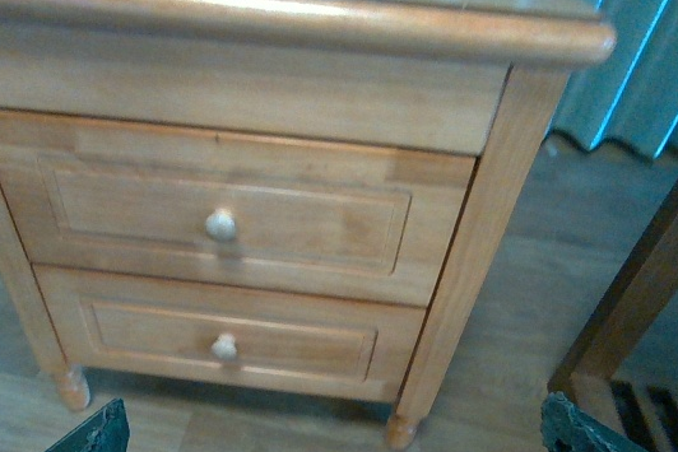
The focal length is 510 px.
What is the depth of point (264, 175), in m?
0.38
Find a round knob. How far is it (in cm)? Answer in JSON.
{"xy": [222, 228], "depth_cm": 40.3}
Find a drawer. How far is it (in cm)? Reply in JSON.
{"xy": [130, 324], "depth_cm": 51.1}
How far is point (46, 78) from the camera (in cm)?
34.9
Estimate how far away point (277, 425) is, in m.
0.64
